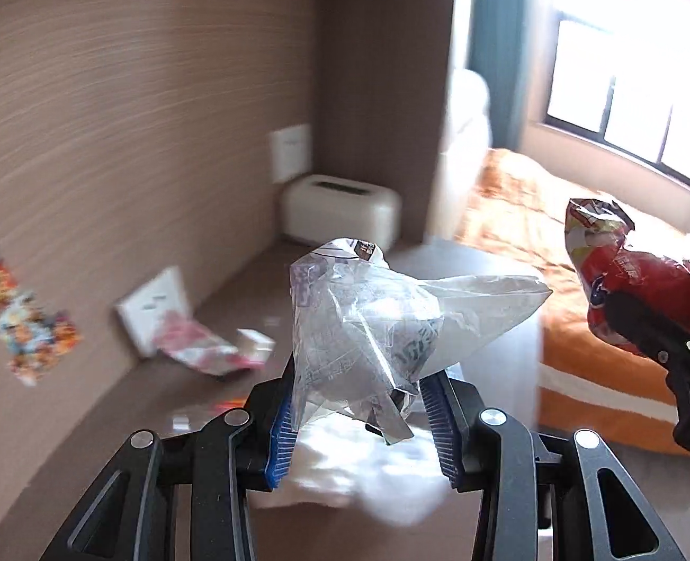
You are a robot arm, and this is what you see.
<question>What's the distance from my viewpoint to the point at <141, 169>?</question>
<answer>26.8cm</answer>
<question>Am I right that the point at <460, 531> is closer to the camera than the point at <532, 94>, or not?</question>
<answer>Yes</answer>
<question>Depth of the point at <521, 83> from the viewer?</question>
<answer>172.8cm</answer>
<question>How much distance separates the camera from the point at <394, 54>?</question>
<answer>39.4cm</answer>
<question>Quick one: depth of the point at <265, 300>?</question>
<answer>42.8cm</answer>
